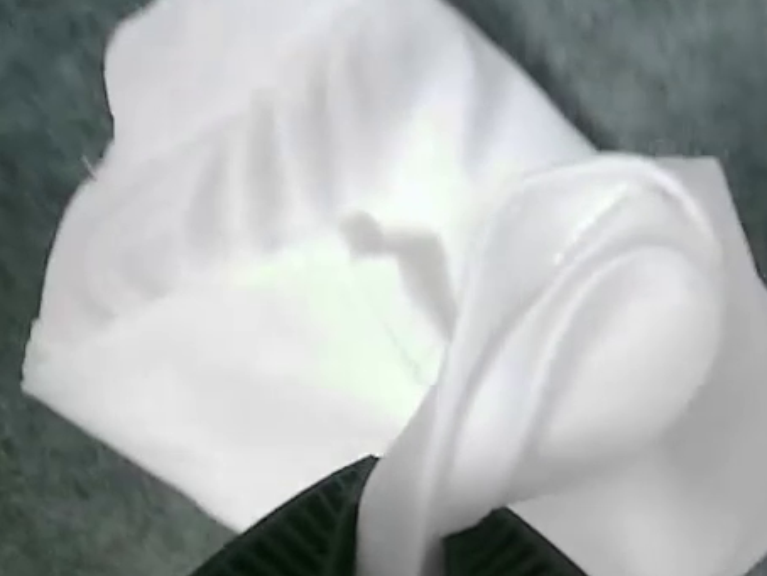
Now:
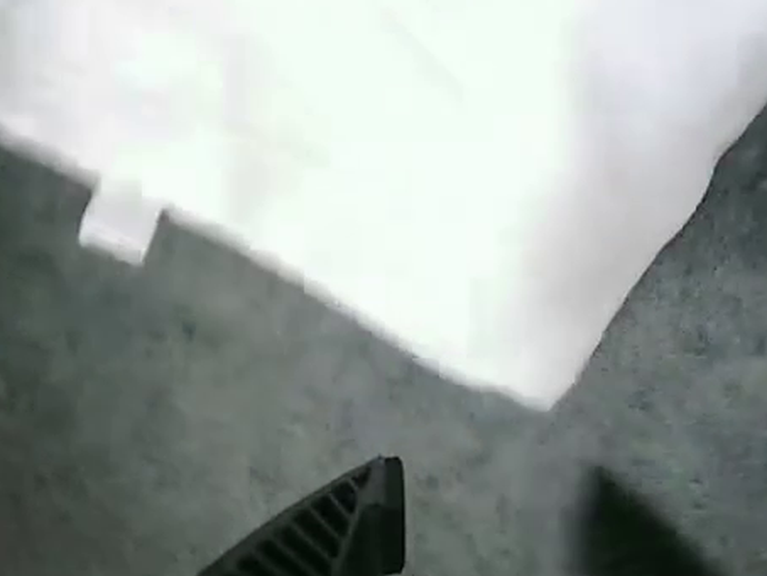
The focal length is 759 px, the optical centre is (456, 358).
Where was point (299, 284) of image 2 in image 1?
hidden
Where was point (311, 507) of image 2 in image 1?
on the gripper
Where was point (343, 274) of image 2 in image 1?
hidden
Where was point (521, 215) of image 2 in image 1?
hidden
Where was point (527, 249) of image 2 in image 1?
out of view
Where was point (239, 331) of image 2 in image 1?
out of view
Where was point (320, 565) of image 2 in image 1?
on the gripper
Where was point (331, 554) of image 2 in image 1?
on the gripper
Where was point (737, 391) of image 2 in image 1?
out of view
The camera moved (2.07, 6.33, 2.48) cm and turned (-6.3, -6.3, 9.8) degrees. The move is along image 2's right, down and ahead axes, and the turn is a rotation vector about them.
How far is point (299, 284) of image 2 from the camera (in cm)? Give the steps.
In image 1: hidden, so can't triangulate
Depth ≈ 20.4 cm
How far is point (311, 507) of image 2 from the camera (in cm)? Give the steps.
In image 1: it moves with the camera, so can't triangulate
Depth ≈ 11.6 cm
